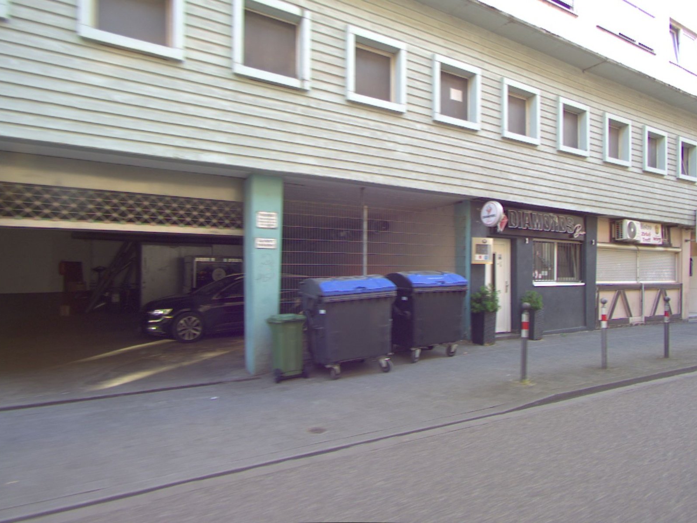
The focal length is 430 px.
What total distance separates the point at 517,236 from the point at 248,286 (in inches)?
249

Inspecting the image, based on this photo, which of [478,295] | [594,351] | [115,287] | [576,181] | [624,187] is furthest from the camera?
[115,287]

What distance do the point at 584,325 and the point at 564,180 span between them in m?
3.70

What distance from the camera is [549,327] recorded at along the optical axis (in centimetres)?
1029

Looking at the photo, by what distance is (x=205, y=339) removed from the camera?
945 cm

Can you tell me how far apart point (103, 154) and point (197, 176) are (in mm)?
1267

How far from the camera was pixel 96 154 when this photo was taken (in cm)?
592

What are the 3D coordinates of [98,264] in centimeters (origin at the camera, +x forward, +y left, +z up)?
(1589, 920, -10)

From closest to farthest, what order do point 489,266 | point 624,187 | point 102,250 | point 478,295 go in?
point 478,295 → point 489,266 → point 624,187 → point 102,250

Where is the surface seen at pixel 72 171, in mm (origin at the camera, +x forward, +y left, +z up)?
(5867, 3734, 1169)

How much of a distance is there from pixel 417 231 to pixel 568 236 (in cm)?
394

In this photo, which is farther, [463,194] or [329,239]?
[329,239]

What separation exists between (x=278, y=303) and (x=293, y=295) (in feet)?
0.92

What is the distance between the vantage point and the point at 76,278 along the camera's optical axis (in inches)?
584

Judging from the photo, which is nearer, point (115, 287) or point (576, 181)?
point (576, 181)

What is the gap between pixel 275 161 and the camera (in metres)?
6.50

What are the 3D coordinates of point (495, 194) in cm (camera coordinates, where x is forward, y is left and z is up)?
(893, -307, 134)

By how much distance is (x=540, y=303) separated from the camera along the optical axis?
10.1 meters

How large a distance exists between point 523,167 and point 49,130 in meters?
8.56

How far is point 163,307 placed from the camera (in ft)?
31.0

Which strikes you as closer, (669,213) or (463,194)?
(463,194)

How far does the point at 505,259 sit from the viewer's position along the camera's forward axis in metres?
9.86

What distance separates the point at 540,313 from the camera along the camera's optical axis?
10199mm
